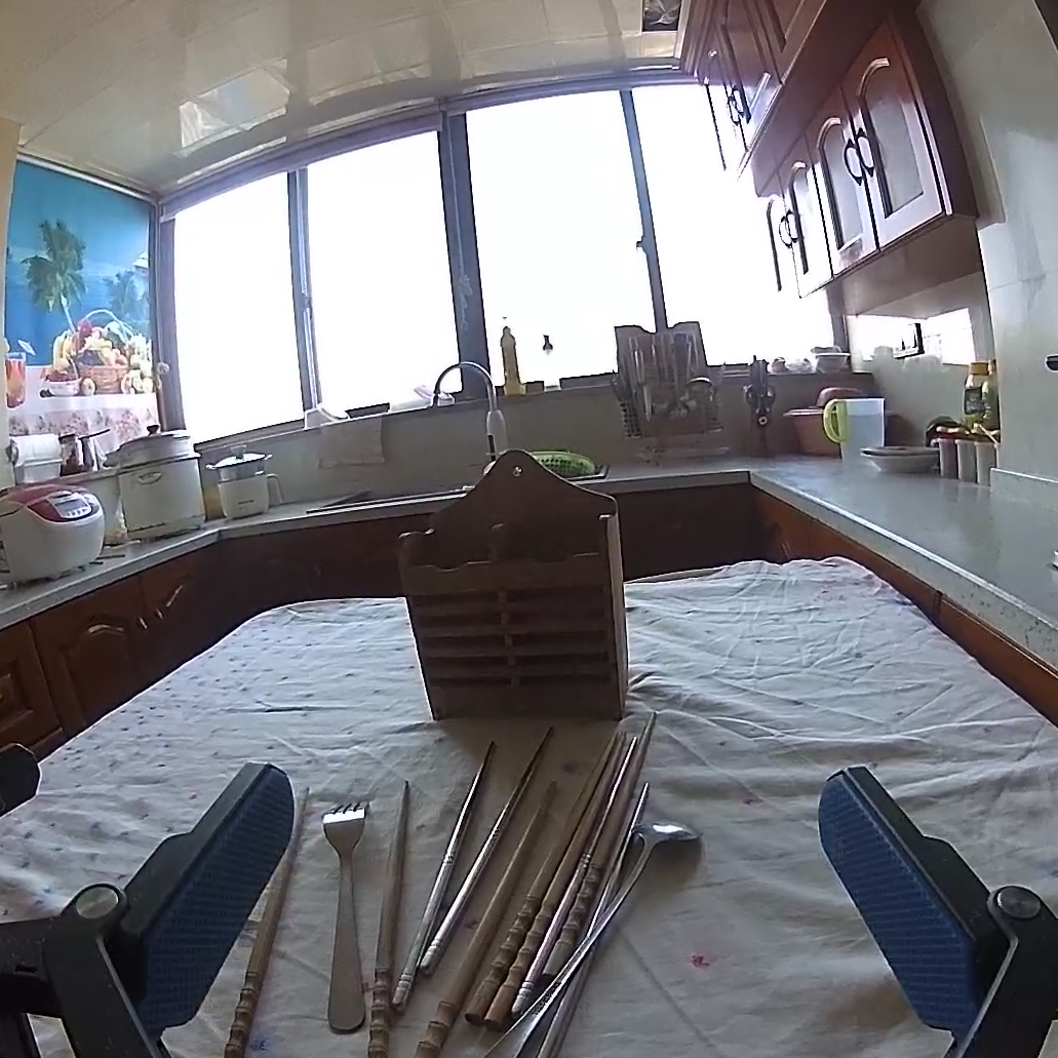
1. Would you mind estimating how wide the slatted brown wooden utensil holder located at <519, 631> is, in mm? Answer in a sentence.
The slatted brown wooden utensil holder located at <519, 631> measures 145 mm across.
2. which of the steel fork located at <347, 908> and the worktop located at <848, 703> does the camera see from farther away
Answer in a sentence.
Of the pair the steel fork located at <347, 908> and the worktop located at <848, 703>, the one farther out is the worktop.
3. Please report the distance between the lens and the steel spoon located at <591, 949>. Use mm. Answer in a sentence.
As far as I can tell, the steel spoon located at <591, 949> is 230 mm from the camera.
